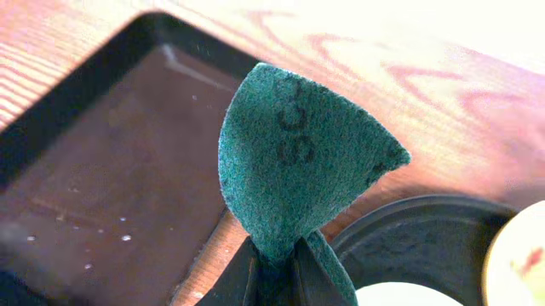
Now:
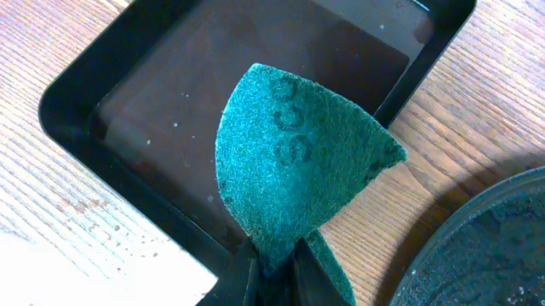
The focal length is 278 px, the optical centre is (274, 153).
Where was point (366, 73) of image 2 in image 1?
hidden
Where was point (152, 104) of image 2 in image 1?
[35, 204]
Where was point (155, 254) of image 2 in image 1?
out of view
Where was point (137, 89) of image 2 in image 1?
[20, 193]
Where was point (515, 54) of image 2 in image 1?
hidden
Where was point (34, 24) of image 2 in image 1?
out of view
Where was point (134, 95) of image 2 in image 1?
[16, 199]
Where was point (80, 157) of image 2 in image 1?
out of view
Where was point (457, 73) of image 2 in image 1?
hidden
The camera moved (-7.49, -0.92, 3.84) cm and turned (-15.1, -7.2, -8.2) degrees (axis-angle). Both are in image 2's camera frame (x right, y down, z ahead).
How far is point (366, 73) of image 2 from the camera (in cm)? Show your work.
Match in image 1: hidden, so can't triangulate
Estimated depth ≈ 22.5 cm
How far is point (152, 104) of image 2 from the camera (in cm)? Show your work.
Match in image 1: (35, 204)
Lens distortion: small
With the camera's turn undone = (35, 204) rotated by (15.1, 7.2, 8.2) degrees = (90, 100)
Disparity in x = 90 - 152 = -62 px
Pixels from centre = 90 - 274 = -184 px
Depth = (focal length * move right - pixels from centre * move ahead) / disparity = (278 * (-7.49) - (-184) * 3.84) / (-62) = (-2082.22 - (-706.56)) / (-62) = -1375.66 / (-62) = 22.2 cm
